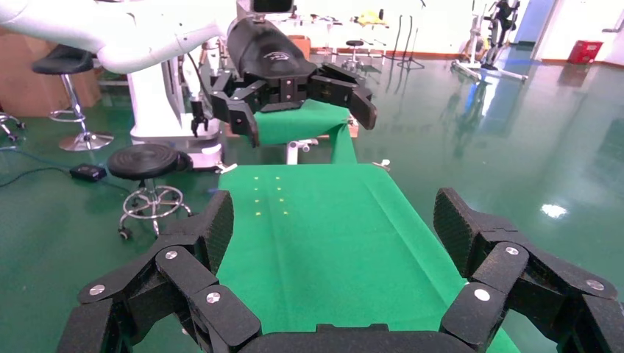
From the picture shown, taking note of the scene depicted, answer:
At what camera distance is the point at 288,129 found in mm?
1614

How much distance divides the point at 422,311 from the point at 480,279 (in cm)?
60.1

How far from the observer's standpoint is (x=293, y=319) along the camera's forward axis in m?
0.59

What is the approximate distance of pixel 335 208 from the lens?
34.90 inches

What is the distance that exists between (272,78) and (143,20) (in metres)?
0.34

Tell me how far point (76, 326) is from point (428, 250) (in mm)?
770

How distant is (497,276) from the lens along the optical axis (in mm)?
90

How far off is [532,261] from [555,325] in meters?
0.02

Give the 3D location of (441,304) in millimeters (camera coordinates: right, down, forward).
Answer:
(253, 247, 631)

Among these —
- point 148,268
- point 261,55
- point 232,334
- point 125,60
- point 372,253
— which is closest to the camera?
point 232,334

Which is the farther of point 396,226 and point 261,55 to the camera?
point 396,226

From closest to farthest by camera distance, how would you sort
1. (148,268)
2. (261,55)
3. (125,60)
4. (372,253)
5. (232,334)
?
(232,334), (148,268), (261,55), (125,60), (372,253)

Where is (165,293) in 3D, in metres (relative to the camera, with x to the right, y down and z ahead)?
(-0.045, 0.034, 0.097)

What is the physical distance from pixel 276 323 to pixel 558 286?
561 millimetres

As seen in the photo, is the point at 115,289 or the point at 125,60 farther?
the point at 125,60

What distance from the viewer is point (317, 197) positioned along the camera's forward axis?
929 millimetres

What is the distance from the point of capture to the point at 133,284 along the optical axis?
9.2cm

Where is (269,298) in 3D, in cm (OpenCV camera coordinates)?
(-8.7, 23.2, 62.6)

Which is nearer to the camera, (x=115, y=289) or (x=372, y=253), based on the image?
(x=115, y=289)

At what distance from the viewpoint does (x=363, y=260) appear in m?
0.73

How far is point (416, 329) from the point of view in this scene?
589 millimetres

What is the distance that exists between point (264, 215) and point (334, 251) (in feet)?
0.71

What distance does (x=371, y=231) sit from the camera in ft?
2.66
